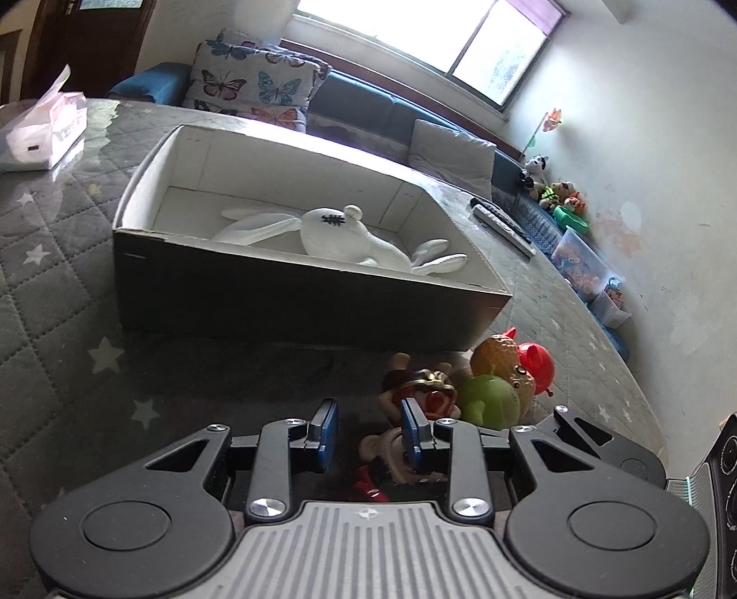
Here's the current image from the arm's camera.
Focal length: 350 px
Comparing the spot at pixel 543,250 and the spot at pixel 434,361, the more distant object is the spot at pixel 543,250.
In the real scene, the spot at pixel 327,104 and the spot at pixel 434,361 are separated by 1.81 metres, point to point.
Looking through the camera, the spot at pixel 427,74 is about 2.27 metres away.
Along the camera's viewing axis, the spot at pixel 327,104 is 1.68 metres out.
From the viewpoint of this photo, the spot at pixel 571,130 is 2.07 metres away.
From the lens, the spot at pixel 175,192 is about 0.29 metres away.
